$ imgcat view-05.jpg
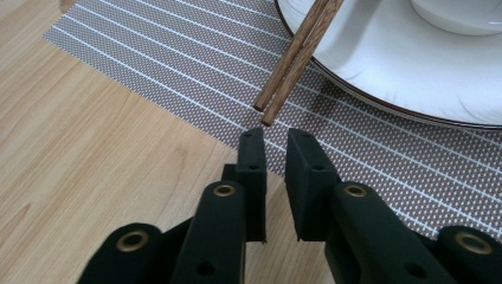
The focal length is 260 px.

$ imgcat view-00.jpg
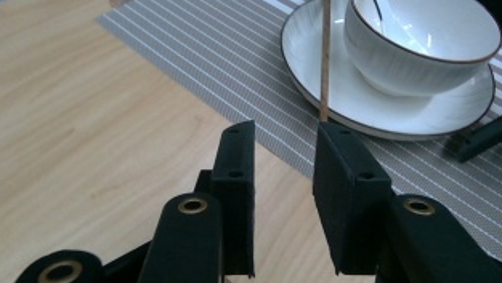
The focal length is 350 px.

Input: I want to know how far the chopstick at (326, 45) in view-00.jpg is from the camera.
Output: 28.5 centimeters.
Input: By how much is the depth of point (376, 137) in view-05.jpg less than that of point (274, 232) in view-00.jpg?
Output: 10.1 centimeters.
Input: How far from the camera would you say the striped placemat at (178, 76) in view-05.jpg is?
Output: 16.2 centimeters.
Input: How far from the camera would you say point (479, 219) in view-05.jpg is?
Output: 10.7 centimeters.
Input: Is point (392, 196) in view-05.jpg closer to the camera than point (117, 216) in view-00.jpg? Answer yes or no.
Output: Yes.
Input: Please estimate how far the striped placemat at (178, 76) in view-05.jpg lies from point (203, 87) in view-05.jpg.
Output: 2.0 centimeters.
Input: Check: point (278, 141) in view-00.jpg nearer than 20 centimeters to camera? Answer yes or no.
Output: No.
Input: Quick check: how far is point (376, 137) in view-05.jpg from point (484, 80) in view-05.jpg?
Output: 5.5 centimeters.
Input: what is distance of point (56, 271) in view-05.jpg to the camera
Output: 12.9 centimeters.
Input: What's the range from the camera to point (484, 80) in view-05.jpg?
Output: 12.0 centimeters.
